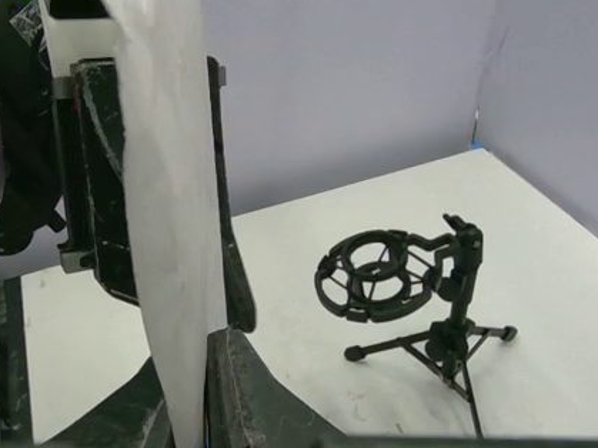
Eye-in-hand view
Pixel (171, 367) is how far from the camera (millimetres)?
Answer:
Looks like 88mm.
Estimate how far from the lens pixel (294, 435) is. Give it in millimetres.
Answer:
Looks like 82mm.
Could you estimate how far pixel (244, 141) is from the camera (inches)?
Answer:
Its depth is about 34in.
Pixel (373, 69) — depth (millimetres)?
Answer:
876mm or so.
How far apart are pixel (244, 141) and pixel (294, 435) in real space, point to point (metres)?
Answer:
Roughly 0.79m in a straight line.
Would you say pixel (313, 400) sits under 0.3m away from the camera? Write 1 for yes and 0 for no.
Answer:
0
